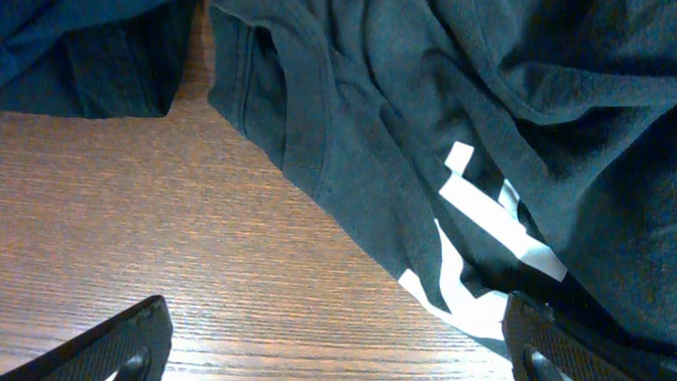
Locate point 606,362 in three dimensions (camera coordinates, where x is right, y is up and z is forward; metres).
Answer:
(0.047, -0.030, 0.060)

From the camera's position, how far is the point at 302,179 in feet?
0.57

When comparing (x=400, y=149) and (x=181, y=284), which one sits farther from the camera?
(x=181, y=284)

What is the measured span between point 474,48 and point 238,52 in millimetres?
112

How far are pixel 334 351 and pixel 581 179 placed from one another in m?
0.15

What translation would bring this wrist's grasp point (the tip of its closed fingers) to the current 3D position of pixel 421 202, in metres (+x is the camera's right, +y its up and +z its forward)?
(0.040, 0.028, 0.070)

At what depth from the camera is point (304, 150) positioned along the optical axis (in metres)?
0.17

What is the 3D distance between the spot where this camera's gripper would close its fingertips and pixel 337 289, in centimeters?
9.6

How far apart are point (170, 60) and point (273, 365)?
0.17 meters

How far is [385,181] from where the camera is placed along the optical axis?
168 mm

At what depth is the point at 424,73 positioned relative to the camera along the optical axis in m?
0.17

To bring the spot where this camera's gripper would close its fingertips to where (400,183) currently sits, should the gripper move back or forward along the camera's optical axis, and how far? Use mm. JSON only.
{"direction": "forward", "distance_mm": 71}

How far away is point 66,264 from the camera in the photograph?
0.20 meters

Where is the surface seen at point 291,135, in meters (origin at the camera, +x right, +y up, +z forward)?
(-0.024, 0.027, 0.171)

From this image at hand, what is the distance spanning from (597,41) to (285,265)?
177 millimetres

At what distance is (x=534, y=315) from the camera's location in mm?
81

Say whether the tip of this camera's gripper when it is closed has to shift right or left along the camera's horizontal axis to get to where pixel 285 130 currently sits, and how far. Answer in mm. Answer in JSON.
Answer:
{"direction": "left", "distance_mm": 26}

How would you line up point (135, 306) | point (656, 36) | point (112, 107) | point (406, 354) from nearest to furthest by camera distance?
point (135, 306), point (656, 36), point (112, 107), point (406, 354)

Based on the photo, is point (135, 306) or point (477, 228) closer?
point (135, 306)

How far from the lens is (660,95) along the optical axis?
12.9 cm

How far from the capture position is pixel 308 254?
189mm

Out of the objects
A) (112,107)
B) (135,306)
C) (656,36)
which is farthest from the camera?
(112,107)

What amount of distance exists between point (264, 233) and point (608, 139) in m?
0.17

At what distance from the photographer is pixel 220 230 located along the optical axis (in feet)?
0.62

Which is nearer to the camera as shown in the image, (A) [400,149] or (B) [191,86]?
(A) [400,149]

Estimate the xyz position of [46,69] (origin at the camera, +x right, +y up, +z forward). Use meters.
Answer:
(-0.134, 0.056, 0.156)

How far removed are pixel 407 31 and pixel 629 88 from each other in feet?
0.31
